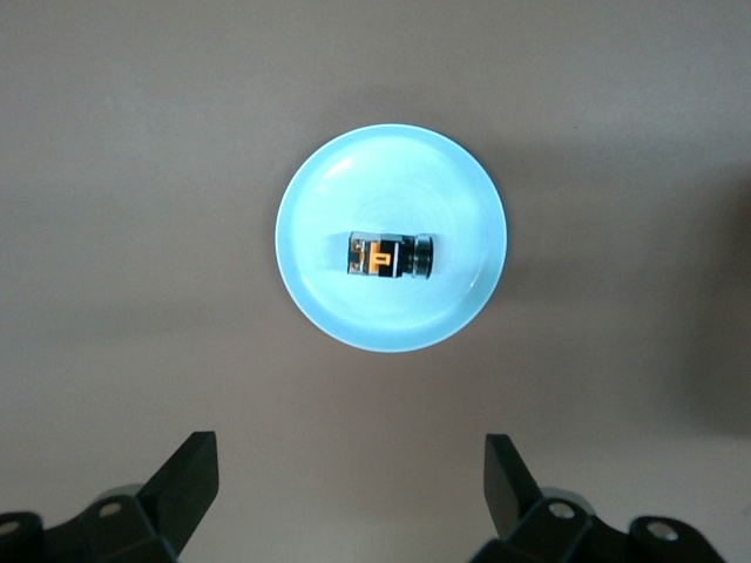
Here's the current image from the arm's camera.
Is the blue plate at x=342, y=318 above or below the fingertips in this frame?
The blue plate at x=342, y=318 appears above the fingertips in the frame.
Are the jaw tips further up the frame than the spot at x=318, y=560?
Yes.
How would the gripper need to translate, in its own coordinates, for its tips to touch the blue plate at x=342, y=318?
About 2.2 cm left, 1.4 cm up and 23.3 cm forward.
